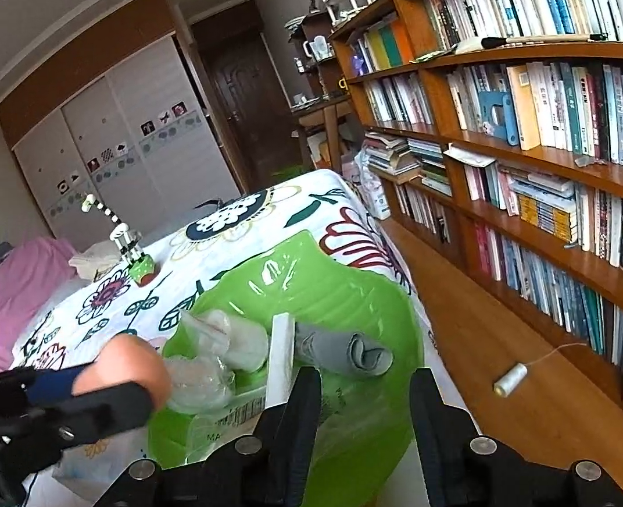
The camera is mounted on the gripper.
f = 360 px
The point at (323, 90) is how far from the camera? About 8.4ft
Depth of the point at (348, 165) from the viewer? About 6.5ft
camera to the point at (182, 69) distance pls About 10.4ft
